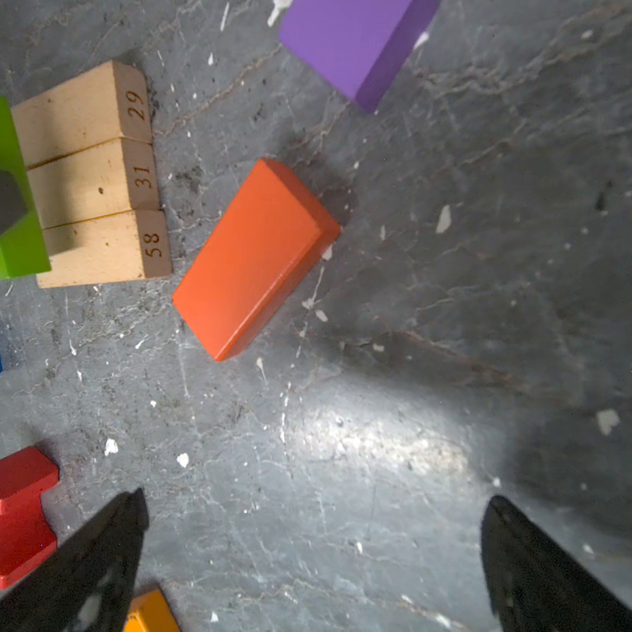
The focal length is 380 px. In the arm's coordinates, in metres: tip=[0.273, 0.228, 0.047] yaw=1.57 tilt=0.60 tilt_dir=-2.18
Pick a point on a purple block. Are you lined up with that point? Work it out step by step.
Purple block: at (351, 23)
Where the gripper would land if lowered straight down: (361, 444)
Error right in the picture ~ 0.002 m
Error up in the picture ~ 0.113 m
Picture right, in the arm's axes = (cos(yaw), sin(yaw)) = (cos(1.57), sin(1.57)) = (0.001, 1.000)
Picture up, in the arm's axes = (-sin(yaw), cos(yaw)) = (-1.000, 0.001)
Move = error right * picture right + error up * picture up = 0.002 * (0.001, 1.000) + 0.113 * (-1.000, 0.001) = (-0.113, 0.002) m
Target = tip + move = (0.273, 0.228) + (-0.113, 0.002) = (0.160, 0.230) m
Distance to move = sqrt((-0.113)**2 + 0.002**2) = 0.113 m
Lined up (within 0.02 m)? 0.113 >= 0.02, so no
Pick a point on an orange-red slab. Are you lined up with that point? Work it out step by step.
Orange-red slab: at (257, 257)
Where the gripper would land if lowered straight down: (361, 444)
Error right in the picture ~ -0.029 m
Error up in the picture ~ 0.059 m
Picture right, in the arm's axes = (cos(yaw), sin(yaw)) = (cos(1.57), sin(1.57)) = (0.001, 1.000)
Picture up, in the arm's axes = (-sin(yaw), cos(yaw)) = (-1.000, 0.001)
Move = error right * picture right + error up * picture up = -0.029 * (0.001, 1.000) + 0.059 * (-1.000, 0.001) = (-0.059, -0.029) m
Target = tip + move = (0.273, 0.228) + (-0.059, -0.029) = (0.214, 0.199) m
Distance to move = sqrt((-0.059)**2 + (-0.029)**2) = 0.066 m
Lined up (within 0.02 m)? 0.066 >= 0.02, so no
